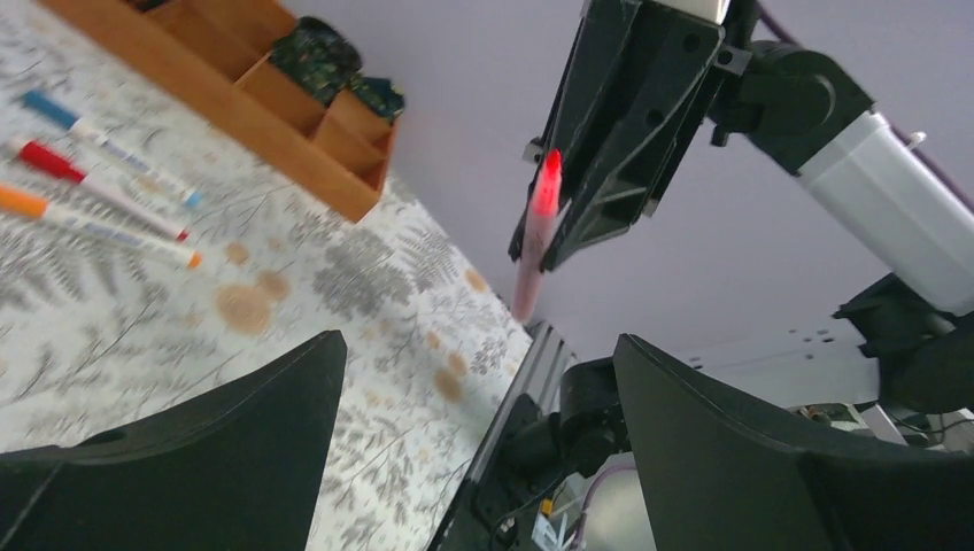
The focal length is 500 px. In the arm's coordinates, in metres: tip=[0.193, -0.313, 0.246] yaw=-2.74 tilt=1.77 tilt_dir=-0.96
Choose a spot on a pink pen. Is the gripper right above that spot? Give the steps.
Pink pen: at (542, 209)
Where the gripper would land: below the image
Error right in the image ≈ 0.001 m
Error up in the image ≈ 0.051 m
Image right, in the arm's axes = (cos(yaw), sin(yaw)) = (cos(-2.74), sin(-2.74)) = (-0.920, -0.391)
Image up, in the arm's axes = (-sin(yaw), cos(yaw)) = (0.391, -0.920)
Move = error right × image right + error up × image up = 0.001 × (-0.920, -0.391) + 0.051 × (0.391, -0.920) = (0.019, -0.047) m
Goal = tip + move = (0.193, -0.313) + (0.019, -0.047) = (0.212, -0.360) m
Distance to move = √(0.019² + (-0.047)²) = 0.051 m
Lined up (within 0.02 m)? 0.051 ≥ 0.02, so no
